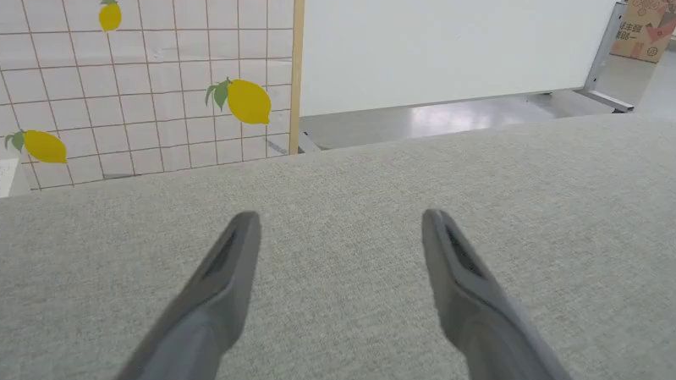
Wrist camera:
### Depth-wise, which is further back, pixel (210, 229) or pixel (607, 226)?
pixel (607, 226)

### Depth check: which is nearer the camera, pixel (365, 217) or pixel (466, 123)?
pixel (365, 217)

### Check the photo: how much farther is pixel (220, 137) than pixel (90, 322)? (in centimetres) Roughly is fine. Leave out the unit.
61

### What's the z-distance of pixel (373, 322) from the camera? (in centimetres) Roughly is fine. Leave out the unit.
16

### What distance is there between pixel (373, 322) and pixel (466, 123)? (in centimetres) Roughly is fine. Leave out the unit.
112

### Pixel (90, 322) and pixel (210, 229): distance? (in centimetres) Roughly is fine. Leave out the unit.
7

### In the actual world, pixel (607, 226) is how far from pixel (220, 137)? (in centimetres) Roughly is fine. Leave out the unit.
65

